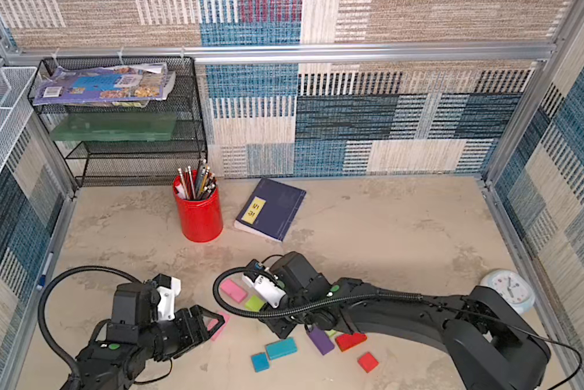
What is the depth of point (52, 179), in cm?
119.7
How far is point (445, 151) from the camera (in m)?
1.221
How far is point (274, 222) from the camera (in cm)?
113.3
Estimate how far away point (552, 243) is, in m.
1.032
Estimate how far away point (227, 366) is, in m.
0.902
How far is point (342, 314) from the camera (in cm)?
65.9
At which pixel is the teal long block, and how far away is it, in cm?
(280, 348), 91.6 cm
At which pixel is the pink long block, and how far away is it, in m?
(232, 289), 0.998 m
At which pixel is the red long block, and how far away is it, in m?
(344, 340), 0.934 m
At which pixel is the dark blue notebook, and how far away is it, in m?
(270, 208), 1.161 m
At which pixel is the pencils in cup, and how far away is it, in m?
(199, 183), 1.049 m
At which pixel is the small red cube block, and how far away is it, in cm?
(366, 361), 90.1 cm
